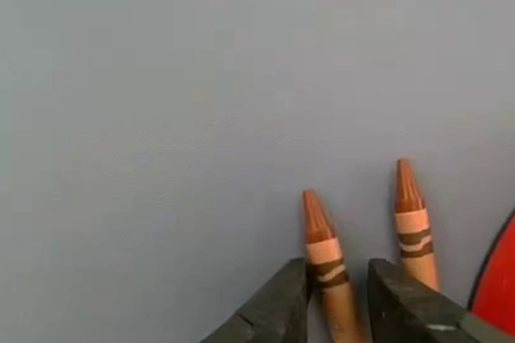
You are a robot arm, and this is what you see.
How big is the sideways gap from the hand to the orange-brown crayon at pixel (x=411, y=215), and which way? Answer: 19mm right.
